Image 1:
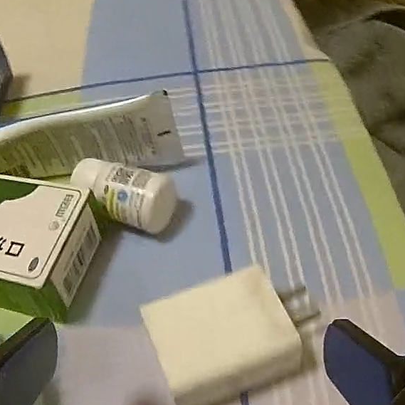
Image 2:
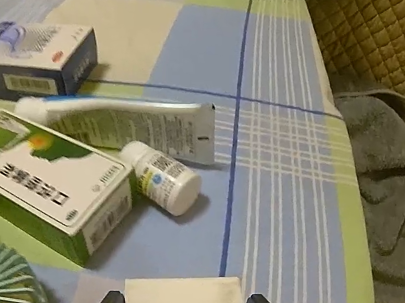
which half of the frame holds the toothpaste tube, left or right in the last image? left
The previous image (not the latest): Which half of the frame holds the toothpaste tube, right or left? left
